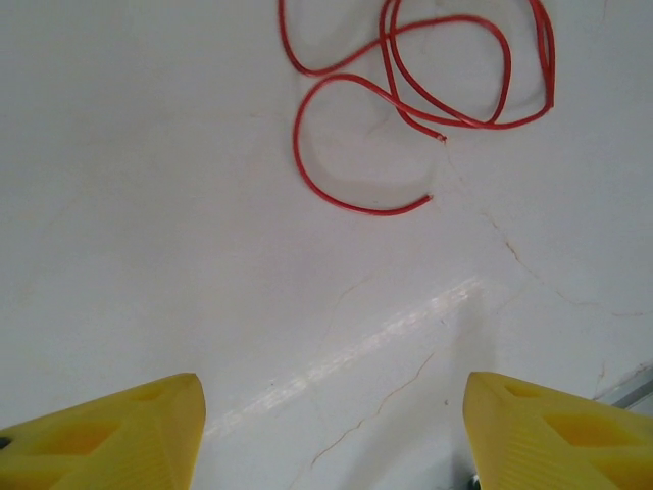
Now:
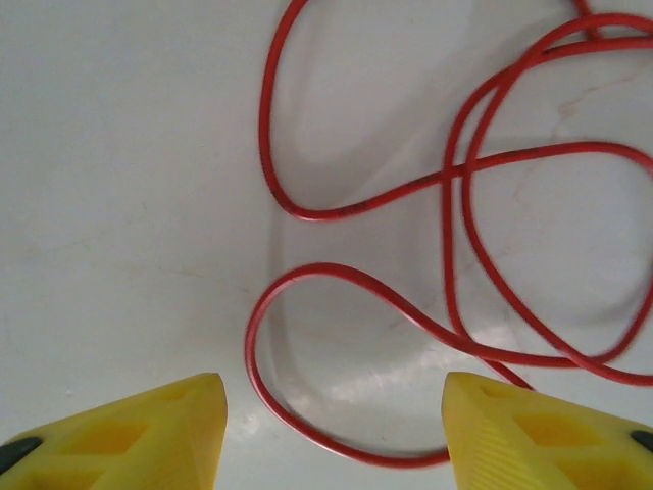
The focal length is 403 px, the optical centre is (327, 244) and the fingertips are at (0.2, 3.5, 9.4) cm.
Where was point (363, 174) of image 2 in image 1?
[338, 48]
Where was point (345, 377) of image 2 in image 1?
[349, 165]
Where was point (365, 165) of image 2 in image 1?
[339, 43]
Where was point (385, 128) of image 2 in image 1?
[345, 20]
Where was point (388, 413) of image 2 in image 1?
[377, 184]
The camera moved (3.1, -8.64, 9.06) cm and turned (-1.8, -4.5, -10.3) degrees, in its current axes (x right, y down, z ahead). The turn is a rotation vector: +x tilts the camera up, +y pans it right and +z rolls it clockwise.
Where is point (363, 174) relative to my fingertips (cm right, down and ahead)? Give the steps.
In image 1: (338, 48)
Lens distortion: small
With the camera's turn undone = (338, 48) rotated by (1.8, 4.5, 10.3) degrees = (407, 39)
Parallax in y = 39 − 174 = -135 px
Pixels from centre = 39 − 244 = -205 px
Depth = (focal length × move down − pixels from centre × move ahead) / parallax = (403 × (-8.64) − (-205) × 9.06) / (-135) = (-3481.92 − (-1857.3)) / (-135) = -1624.62 / (-135) = 12.0 cm
Right of the camera = (x − centre x) × depth / focal length = (363 − 327) × 12.0 / 403 = 1.1 cm
Down from the camera = (y − centre y) × depth / focal length = (174 − 244) × 12.0 / 403 = -2.1 cm
Offset = (right, down, depth) − fingertips = (1.1, -2.1, 12.0) − (0.2, 3.5, 9.4) = (0.9, -5.6, 2.6) cm
Between the fingers? no
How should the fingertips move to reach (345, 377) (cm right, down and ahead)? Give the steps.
In image 1: (349, 165)
Lens distortion: small
With the camera's turn undone = (349, 165) rotated by (1.8, 4.5, 10.3) degrees = (396, 159)
Parallax in y = 159 − 377 = -218 px
Pixels from centre = 159 − 244 = -85 px
Depth = (focal length × move down − pixels from centre × move ahead) / parallax = (403 × (-8.64) − (-85) × 9.06) / (-218) = (-3481.92 − (-770.1)) / (-218) = -2711.82 / (-218) = 12.4 cm
Right of the camera = (x − centre x) × depth / focal length = (345 − 327) × 12.4 / 403 = 0.6 cm
Down from the camera = (y − centre y) × depth / focal length = (377 − 244) × 12.4 / 403 = 4.1 cm
Offset = (right, down, depth) − fingertips = (0.6, 4.1, 12.4) − (0.2, 3.5, 9.4) = (0.4, 0.6, 3.0) cm
Between the fingers? no
